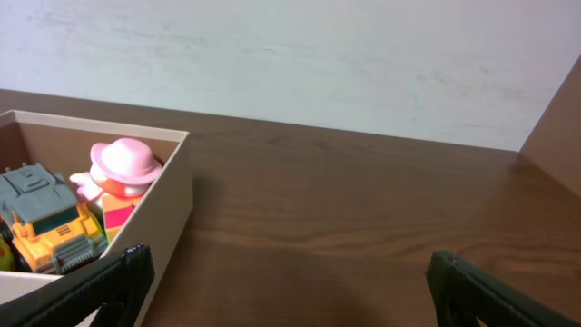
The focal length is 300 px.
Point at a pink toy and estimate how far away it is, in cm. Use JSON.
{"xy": [125, 168], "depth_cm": 26.1}
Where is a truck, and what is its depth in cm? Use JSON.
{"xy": [51, 228], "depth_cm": 23.6}
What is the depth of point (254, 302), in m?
0.26
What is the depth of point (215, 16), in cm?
51.6
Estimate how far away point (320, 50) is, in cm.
55.2
